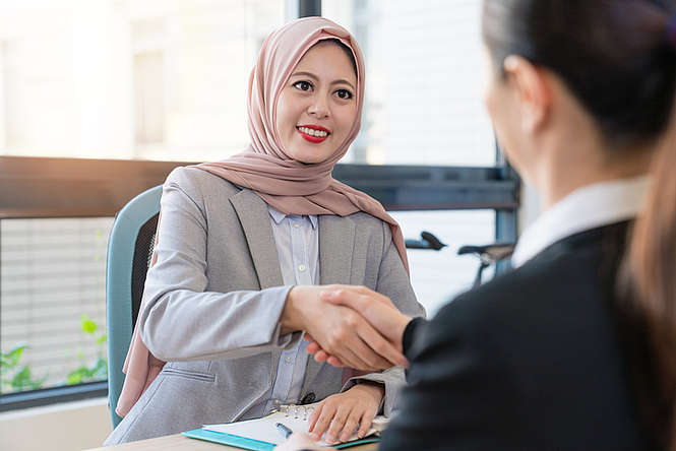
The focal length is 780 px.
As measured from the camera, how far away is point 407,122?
12.0 ft

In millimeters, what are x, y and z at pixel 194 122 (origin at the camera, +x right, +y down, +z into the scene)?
(-503, -362, 2732)

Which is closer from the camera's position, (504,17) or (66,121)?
(504,17)

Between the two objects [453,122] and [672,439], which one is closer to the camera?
[672,439]

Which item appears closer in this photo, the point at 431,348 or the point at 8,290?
the point at 431,348

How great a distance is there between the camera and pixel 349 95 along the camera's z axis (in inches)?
67.9

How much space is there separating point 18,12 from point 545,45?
207cm

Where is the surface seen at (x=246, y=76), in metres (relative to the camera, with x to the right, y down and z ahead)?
(-0.34, -0.55, 2.87)

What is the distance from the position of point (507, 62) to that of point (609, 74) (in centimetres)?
11

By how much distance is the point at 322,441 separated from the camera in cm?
115

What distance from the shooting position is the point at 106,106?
2502mm

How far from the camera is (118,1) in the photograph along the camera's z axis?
8.33 ft

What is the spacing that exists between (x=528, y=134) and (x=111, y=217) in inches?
78.1

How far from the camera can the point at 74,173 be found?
93.4 inches

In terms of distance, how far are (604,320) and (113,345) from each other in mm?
1172

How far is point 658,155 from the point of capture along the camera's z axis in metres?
0.62

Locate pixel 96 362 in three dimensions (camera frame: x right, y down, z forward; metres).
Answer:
(-0.82, 0.47, 2.66)

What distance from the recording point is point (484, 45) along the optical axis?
0.80 metres

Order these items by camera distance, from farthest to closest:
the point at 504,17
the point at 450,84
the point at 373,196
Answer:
1. the point at 450,84
2. the point at 373,196
3. the point at 504,17

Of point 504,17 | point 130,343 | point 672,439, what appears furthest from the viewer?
point 130,343

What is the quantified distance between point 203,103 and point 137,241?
1.26 metres

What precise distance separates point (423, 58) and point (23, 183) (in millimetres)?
2076

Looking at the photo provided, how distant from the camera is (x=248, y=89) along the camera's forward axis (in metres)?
1.83
